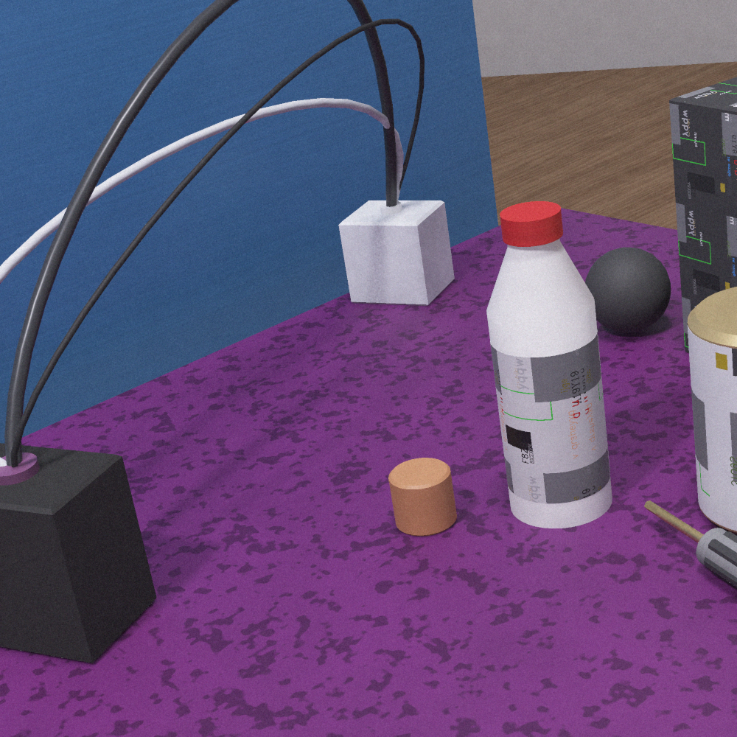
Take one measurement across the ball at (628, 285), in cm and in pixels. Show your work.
Real size ≈ 5.6 cm
Edges: (617, 248), (642, 329)
Size in the image = √((642 - 617)² + (329 - 248)²) = 85 px
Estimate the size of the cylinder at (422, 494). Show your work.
Real size ≈ 4.2 cm
Edges: (417, 458), (428, 535)
Size in the image = √((428 - 417)² + (535 - 458)²) = 78 px
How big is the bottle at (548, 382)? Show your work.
Real size ≈ 17.0 cm
Edges: (528, 201), (565, 527)
Size in the image = √((565 - 528)² + (527 - 201)²) = 328 px
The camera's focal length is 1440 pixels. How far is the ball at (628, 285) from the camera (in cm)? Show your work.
Depth = focal length × real size / size in the image = 1440 × 5.6 / 85 = 94.9 cm
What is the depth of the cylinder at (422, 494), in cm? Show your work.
Depth = focal length × real size / size in the image = 1440 × 4.2 / 78 = 77.5 cm
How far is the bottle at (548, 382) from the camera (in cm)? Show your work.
Depth = focal length × real size / size in the image = 1440 × 17.0 / 328 = 74.6 cm
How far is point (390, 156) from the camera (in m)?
1.033
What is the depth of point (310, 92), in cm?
113.7
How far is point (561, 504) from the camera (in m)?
0.744
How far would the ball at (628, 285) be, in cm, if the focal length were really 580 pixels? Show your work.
Depth = focal length × real size / size in the image = 580 × 5.6 / 85 = 38.2 cm
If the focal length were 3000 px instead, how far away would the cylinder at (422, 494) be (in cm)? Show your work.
Depth = focal length × real size / size in the image = 3000 × 4.2 / 78 = 161.5 cm
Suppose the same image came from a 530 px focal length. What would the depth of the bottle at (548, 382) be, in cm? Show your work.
Depth = focal length × real size / size in the image = 530 × 17.0 / 328 = 27.5 cm
